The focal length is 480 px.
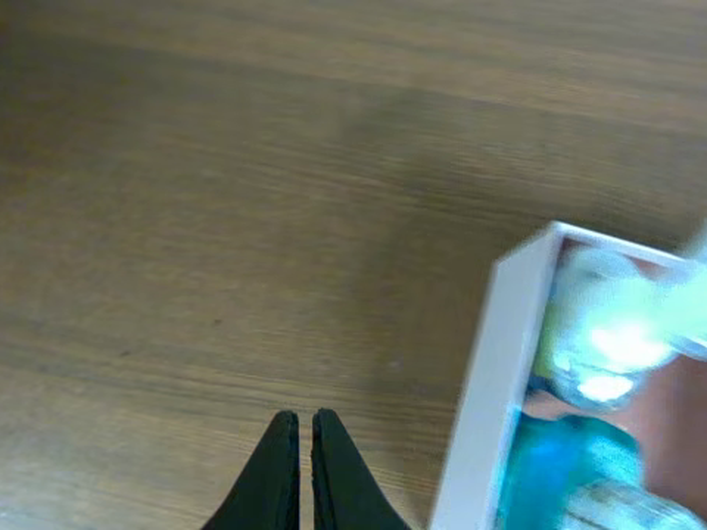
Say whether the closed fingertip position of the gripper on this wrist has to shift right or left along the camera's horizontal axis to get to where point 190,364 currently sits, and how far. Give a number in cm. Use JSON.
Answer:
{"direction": "left", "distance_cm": 10.4}

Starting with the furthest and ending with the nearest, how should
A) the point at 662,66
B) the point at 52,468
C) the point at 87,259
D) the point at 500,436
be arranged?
the point at 662,66
the point at 87,259
the point at 52,468
the point at 500,436

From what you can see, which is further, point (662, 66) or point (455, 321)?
point (662, 66)

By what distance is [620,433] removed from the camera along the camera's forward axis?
20.7 centimetres

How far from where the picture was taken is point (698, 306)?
0.181 metres

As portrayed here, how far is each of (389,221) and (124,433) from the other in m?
0.238

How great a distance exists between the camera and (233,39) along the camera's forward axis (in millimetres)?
391

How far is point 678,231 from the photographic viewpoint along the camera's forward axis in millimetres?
372

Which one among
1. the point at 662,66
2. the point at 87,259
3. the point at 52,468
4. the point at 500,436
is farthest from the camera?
the point at 662,66

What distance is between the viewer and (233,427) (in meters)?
0.316

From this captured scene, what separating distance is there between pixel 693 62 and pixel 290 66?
1.065 ft

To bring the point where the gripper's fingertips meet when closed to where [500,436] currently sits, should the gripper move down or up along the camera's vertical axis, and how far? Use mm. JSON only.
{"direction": "down", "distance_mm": 53}

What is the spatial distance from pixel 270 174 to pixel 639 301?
0.254m

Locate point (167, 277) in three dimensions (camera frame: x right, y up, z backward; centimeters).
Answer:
(-13.6, -0.9, -33.7)

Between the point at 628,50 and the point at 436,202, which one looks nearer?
the point at 436,202

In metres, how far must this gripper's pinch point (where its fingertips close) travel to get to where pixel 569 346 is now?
0.180

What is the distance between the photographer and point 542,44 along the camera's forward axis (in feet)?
1.329

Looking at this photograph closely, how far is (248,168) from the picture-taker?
1.189 feet

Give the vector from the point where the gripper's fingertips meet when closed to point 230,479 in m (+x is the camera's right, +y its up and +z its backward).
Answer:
(-0.072, -0.108, -0.213)

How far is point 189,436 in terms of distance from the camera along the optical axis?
312mm

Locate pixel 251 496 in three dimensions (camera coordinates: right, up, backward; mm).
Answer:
(-13, -30, -61)

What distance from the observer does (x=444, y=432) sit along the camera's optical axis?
0.325 meters

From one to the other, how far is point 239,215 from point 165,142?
87mm

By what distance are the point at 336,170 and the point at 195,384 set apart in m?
0.188

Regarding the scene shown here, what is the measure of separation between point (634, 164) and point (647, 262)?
150 mm

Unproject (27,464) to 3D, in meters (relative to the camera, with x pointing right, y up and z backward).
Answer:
(-0.220, -0.135, -0.301)

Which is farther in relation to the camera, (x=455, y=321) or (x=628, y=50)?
(x=628, y=50)
